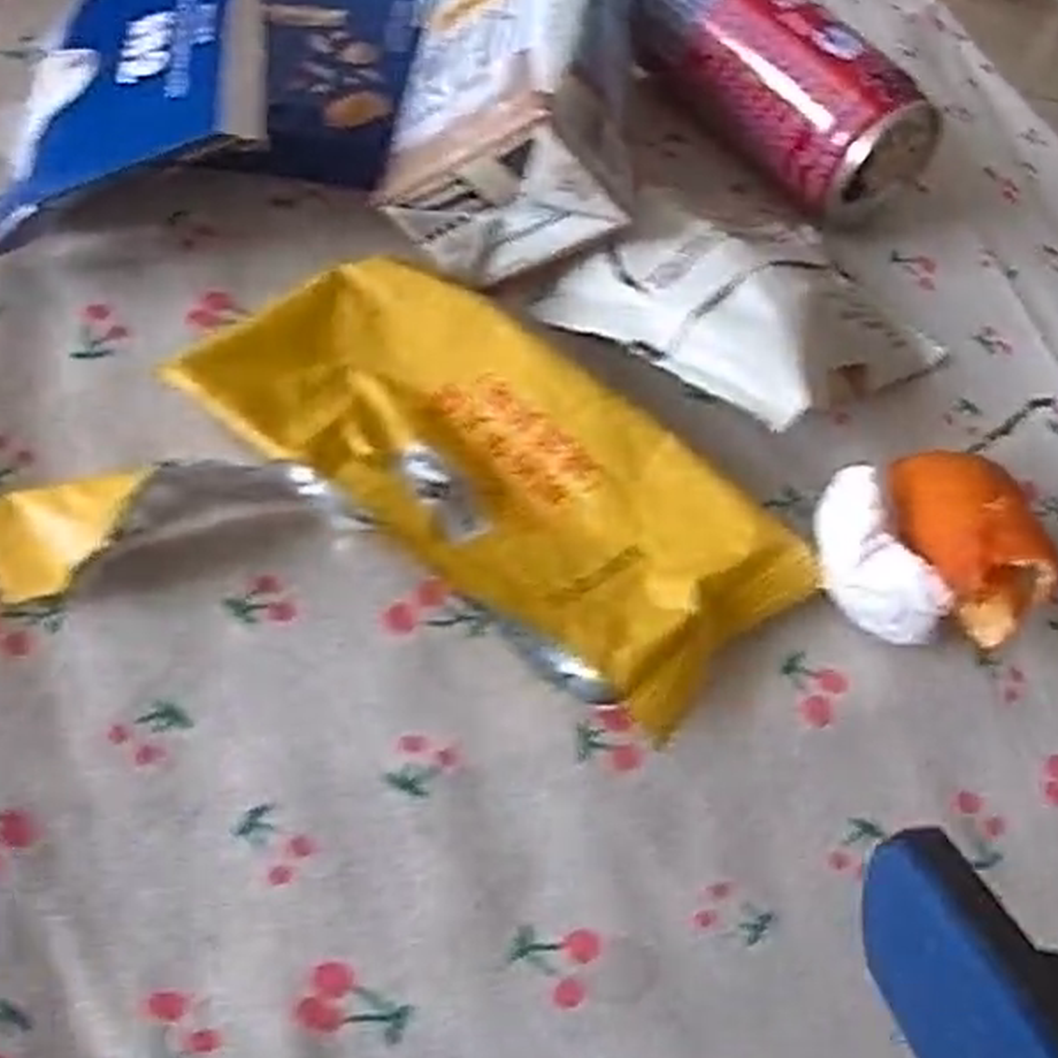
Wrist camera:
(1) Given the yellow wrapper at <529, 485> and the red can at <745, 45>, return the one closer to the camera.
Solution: The yellow wrapper.
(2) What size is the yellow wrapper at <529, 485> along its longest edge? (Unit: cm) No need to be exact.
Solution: About 11 cm.
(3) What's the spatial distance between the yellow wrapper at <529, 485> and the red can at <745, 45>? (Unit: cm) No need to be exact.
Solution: About 15 cm.
